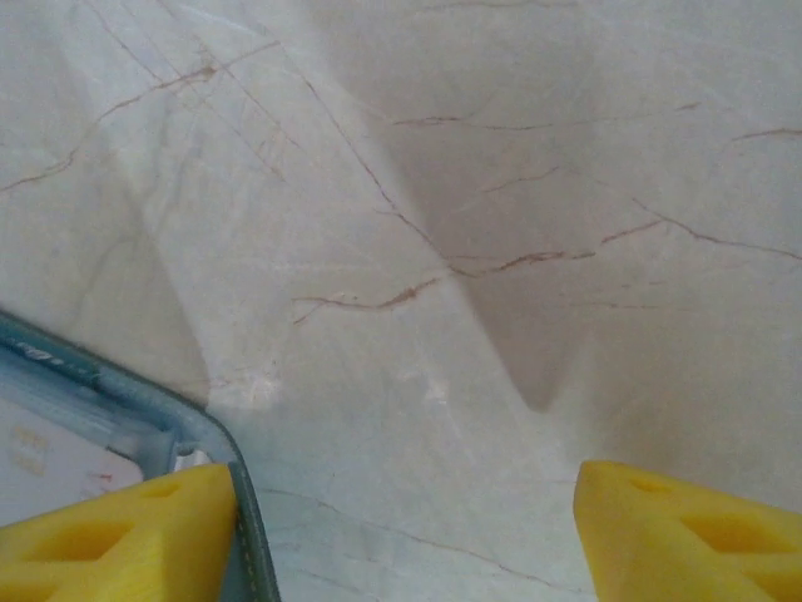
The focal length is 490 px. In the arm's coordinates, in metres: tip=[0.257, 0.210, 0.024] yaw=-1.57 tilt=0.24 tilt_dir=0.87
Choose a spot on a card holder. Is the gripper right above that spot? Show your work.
Card holder: at (84, 394)
Going straight down, the gripper lands at: (414, 448)
Error right in the picture ≈ -0.079 m
Error up in the picture ≈ 0.007 m
Picture right, in the arm's axes = (cos(yaw), sin(yaw)) = (cos(-1.57), sin(-1.57)) = (0.001, -1.000)
Picture up, in the arm's axes = (-sin(yaw), cos(yaw)) = (1.000, 0.001)
Move = error right × picture right + error up × picture up = -0.079 × (0.001, -1.000) + 0.007 × (1.000, 0.001) = (0.007, 0.079) m
Goal = tip + move = (0.257, 0.210) + (0.007, 0.079) = (0.264, 0.289) m
Length of the move = √(0.007² + 0.079²) = 0.079 m
Lined up (within 0.02 m)? 0.079 ≥ 0.02, so no
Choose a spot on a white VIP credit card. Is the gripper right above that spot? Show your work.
White VIP credit card: at (54, 469)
Going straight down, the gripper lands at: (414, 448)
Error right in the picture ≈ -0.091 m
Error up in the picture ≈ -0.014 m
Picture right, in the arm's axes = (cos(yaw), sin(yaw)) = (cos(-1.57), sin(-1.57)) = (0.001, -1.000)
Picture up, in the arm's axes = (-sin(yaw), cos(yaw)) = (1.000, 0.001)
Move = error right × picture right + error up × picture up = -0.091 × (0.001, -1.000) + (-0.014) × (1.000, 0.001) = (-0.014, 0.091) m
Goal = tip + move = (0.257, 0.210) + (-0.014, 0.091) = (0.243, 0.301) m
Length of the move = √((-0.014)² + 0.091²) = 0.092 m
Lined up (within 0.02 m)? 0.092 ≥ 0.02, so no
